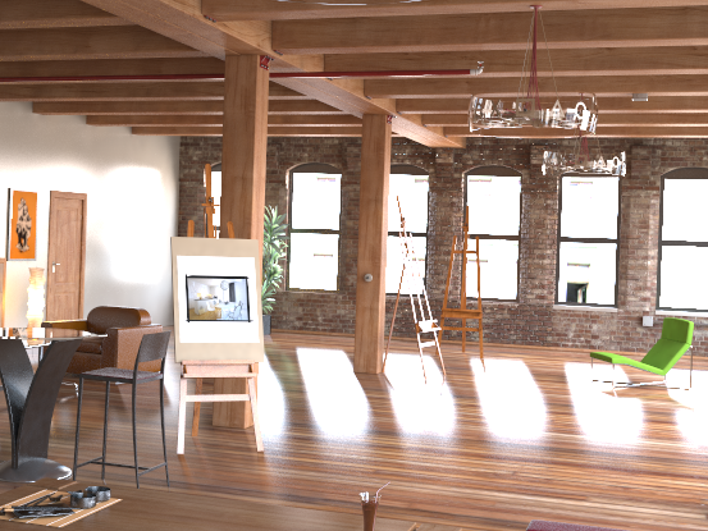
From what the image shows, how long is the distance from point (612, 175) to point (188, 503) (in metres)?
8.26

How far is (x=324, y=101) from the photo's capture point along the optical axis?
1235 centimetres

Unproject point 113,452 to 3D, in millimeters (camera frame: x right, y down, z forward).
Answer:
(-1730, 1344, 8075)

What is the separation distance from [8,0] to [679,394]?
845 centimetres

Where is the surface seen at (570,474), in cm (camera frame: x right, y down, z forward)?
(151, 146, 815)

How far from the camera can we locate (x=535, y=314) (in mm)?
17861

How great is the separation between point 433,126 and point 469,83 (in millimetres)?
3335

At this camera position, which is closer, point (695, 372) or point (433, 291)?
point (695, 372)

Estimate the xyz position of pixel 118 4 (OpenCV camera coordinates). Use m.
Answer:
(-1.54, -1.71, 7.31)

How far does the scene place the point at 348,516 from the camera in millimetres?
4308

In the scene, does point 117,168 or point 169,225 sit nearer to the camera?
point 117,168

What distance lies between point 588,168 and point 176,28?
4.70m

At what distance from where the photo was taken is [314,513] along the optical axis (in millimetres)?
4315

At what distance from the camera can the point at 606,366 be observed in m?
15.6

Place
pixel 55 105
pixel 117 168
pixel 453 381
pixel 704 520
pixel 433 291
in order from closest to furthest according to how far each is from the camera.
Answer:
pixel 704 520 → pixel 453 381 → pixel 55 105 → pixel 117 168 → pixel 433 291

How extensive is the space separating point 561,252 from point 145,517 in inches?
567

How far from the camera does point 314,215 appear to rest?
62.3 ft

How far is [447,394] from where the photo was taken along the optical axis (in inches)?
473

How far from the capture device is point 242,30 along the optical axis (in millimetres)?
8577

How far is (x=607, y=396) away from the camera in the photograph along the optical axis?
12.5 meters

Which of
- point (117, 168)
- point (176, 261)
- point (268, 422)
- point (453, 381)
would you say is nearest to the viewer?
point (176, 261)

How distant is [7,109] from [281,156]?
5717 millimetres

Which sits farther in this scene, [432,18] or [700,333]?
[700,333]
